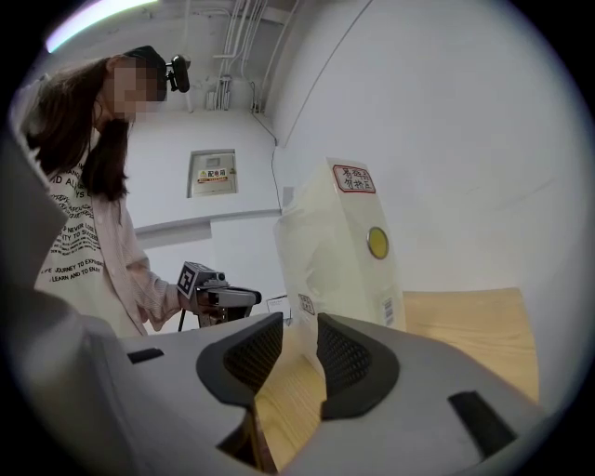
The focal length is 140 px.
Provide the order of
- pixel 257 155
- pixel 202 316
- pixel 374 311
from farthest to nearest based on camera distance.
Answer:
pixel 257 155 > pixel 202 316 > pixel 374 311

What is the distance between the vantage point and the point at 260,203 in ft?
3.847

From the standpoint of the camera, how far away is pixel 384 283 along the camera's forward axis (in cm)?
10.5

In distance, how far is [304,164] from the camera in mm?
964

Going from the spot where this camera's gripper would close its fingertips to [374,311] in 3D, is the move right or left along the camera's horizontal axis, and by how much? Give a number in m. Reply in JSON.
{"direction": "right", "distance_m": 0.068}

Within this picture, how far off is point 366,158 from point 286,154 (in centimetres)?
85.7

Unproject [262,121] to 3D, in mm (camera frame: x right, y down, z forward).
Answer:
(-437, -1427, 1385)

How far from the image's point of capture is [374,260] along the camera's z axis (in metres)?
0.106

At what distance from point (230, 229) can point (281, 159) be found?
81.3 cm

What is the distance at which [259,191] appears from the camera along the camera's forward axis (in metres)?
1.190

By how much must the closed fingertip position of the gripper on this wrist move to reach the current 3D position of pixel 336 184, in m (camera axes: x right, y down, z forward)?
(0.038, -0.098, 0.003)

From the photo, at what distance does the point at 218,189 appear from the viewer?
108.3cm

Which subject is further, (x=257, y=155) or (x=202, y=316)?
(x=257, y=155)

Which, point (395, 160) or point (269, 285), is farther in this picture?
point (269, 285)

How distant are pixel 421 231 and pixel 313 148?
0.803 meters

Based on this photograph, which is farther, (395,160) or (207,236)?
(207,236)

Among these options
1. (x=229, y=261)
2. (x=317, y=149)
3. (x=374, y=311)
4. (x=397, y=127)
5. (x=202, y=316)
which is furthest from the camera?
(x=229, y=261)

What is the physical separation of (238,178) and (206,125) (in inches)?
33.23

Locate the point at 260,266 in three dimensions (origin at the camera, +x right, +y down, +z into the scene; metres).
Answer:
(-0.303, 0.224, 1.088)

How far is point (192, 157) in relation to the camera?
40.44 inches

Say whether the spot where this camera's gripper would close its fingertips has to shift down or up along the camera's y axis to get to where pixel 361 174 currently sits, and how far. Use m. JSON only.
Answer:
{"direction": "up", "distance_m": 0.115}

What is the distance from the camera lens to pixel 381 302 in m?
0.101

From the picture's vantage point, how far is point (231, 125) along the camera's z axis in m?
1.222

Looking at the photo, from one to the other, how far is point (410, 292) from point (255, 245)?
104.2 centimetres

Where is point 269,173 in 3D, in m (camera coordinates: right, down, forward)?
(-0.284, -0.629, 1.266)

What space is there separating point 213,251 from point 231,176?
26.98 inches

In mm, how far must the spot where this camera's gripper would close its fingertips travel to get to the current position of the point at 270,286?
1058
